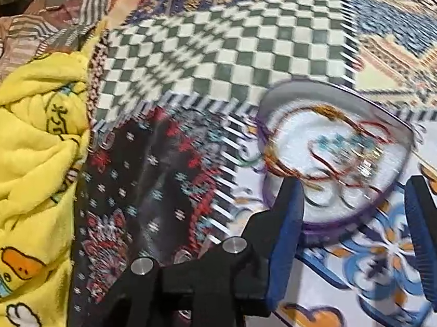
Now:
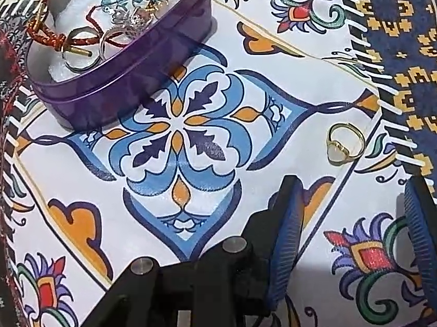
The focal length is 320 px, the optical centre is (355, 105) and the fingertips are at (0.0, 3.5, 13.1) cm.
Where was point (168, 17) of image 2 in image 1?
[394, 174]
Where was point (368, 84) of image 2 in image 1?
out of view
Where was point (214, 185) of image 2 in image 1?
[422, 291]
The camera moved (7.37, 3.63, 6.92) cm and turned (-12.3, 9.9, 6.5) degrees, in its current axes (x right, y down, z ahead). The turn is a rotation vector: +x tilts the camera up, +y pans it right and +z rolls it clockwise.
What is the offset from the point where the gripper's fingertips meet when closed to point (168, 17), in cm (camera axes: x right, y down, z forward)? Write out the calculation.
In image 1: (394, 174)
Lens distortion: too large to triangulate
Estimated depth ≈ 11.5 cm
Right of the camera ≈ -8.0 cm
Down from the camera ≈ -3.7 cm
From the fingertips = (right, down, depth) - fingertips = (-8.0, -3.7, 11.5) - (0.0, 3.5, 13.1) = (-8.0, -7.2, -1.6) cm
If I closed now, would that point be between the fingertips? no
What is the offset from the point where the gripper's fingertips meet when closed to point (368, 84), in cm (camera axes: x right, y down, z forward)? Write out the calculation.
In image 1: out of view, so can't triangulate
Estimated depth ≈ 16.4 cm
Right of the camera = (x - centre x) * depth / focal length = (368 - 355) * 16.4 / 320 = 0.7 cm
Down from the camera = (y - centre y) * depth / focal length = (84 - 105) * 16.4 / 320 = -1.1 cm
From the fingertips = (right, down, depth) - fingertips = (0.7, -1.1, 16.4) - (0.0, 3.5, 13.1) = (0.7, -4.6, 3.3) cm
If I closed now, would that point be between the fingertips? no
